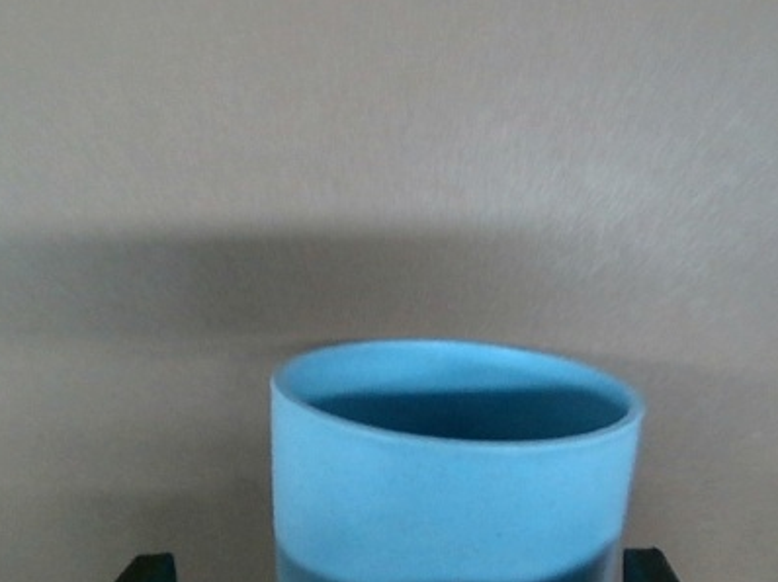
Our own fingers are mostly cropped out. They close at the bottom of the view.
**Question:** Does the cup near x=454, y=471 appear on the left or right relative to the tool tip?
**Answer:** right

